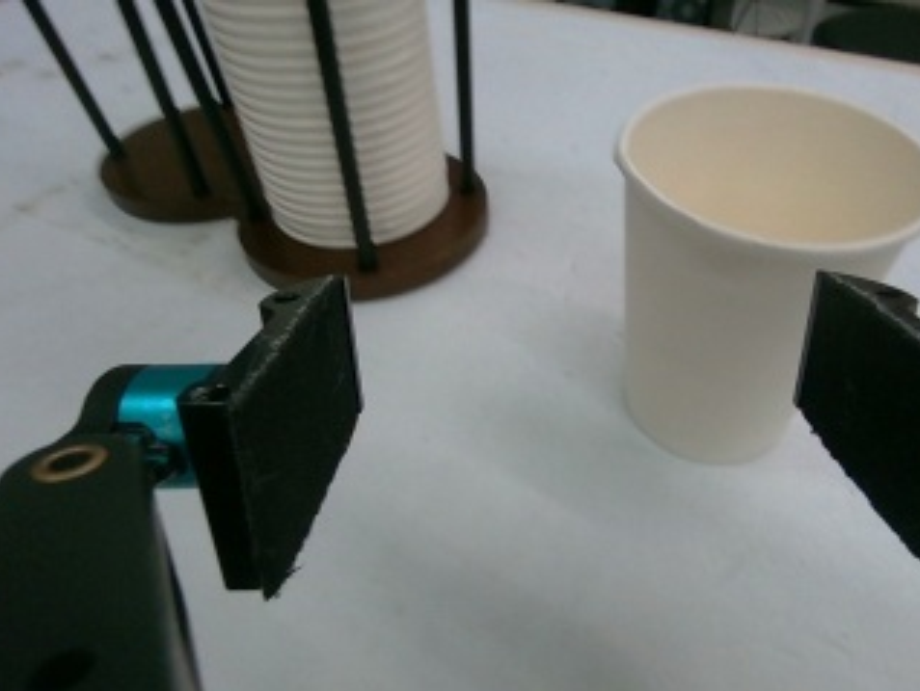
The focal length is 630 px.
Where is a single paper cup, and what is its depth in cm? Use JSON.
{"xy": [762, 261], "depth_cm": 12.4}
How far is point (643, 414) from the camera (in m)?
0.192
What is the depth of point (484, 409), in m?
0.206
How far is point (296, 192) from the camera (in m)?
0.234
